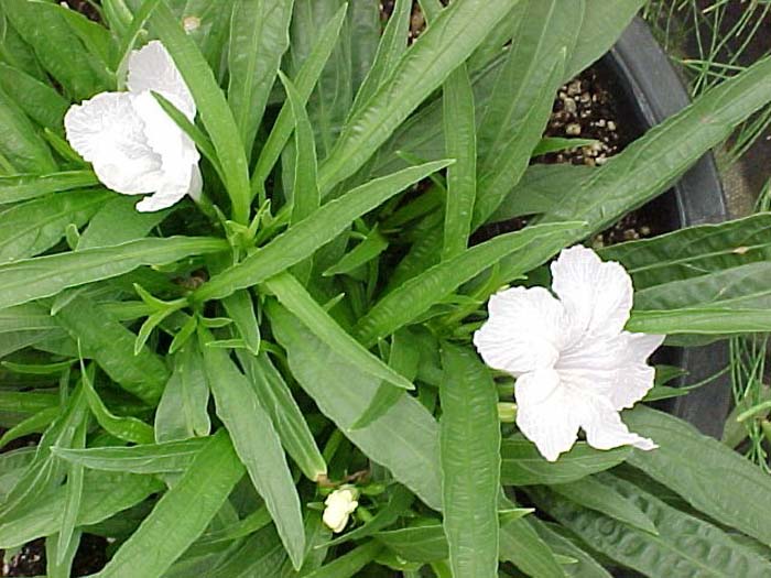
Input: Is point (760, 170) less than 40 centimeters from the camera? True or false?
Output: False
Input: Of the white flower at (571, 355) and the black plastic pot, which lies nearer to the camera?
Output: The white flower
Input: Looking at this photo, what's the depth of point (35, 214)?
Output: 43.1 centimeters
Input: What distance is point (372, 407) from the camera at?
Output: 40.4 centimeters
